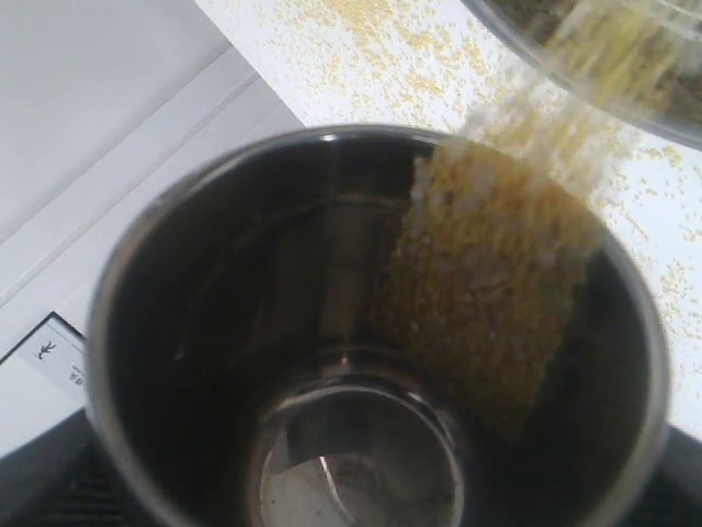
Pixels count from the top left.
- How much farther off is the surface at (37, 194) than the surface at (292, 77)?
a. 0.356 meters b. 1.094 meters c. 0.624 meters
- a
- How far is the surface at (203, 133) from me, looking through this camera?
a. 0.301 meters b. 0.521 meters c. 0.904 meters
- c
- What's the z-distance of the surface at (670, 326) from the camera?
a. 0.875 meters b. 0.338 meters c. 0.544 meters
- b
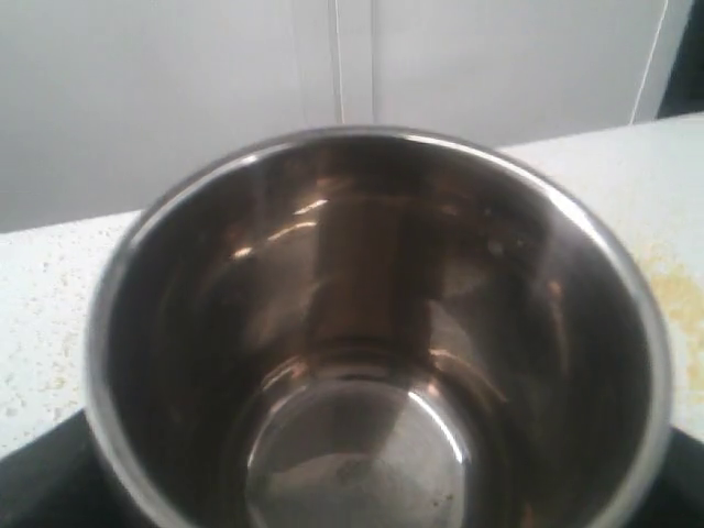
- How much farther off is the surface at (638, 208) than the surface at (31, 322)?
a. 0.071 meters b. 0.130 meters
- a
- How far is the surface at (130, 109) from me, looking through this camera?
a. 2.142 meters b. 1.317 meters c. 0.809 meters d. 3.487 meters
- c
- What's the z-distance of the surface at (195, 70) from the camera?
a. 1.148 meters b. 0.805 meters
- b
